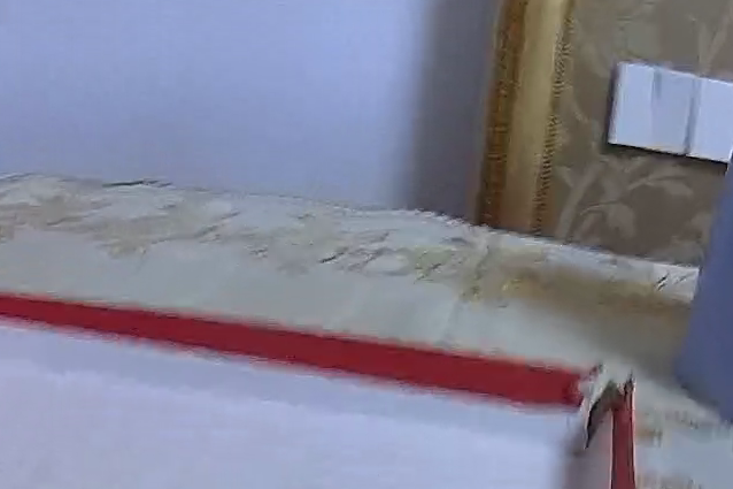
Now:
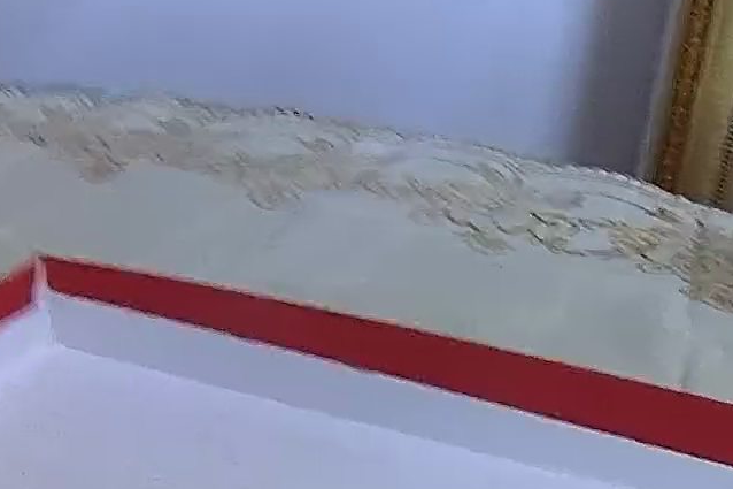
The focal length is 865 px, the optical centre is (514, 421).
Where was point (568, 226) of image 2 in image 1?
[368, 254]
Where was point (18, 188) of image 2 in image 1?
out of view
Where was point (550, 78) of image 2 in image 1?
[384, 137]
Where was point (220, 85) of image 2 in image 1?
[95, 163]
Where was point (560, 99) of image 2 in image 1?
[394, 155]
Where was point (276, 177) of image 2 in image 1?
[135, 233]
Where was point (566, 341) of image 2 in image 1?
[351, 334]
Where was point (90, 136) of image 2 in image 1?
out of view
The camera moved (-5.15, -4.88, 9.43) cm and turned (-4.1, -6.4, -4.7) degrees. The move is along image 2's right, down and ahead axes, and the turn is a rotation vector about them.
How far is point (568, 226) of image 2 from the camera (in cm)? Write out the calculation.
In image 1: (368, 254)
Lens distortion: small
Without the rotation = (368, 254) rotated by (4.1, 6.4, 4.7) degrees = (481, 184)
Shift in x = 481 − 568 = -87 px
Pixels from centre = 481 − 514 = -33 px
Depth = (focal length × move right − pixels from centre × move ahead) / shift = (865 × (-5.15) − (-33) × 9.43) / (-87) = (-4454.75 − (-311.19)) / (-87) = -4143.56 / (-87) = 47.6 cm
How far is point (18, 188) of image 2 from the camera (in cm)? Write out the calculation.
In image 1: out of view, so can't triangulate
Depth by eye ≈ 41.7 cm
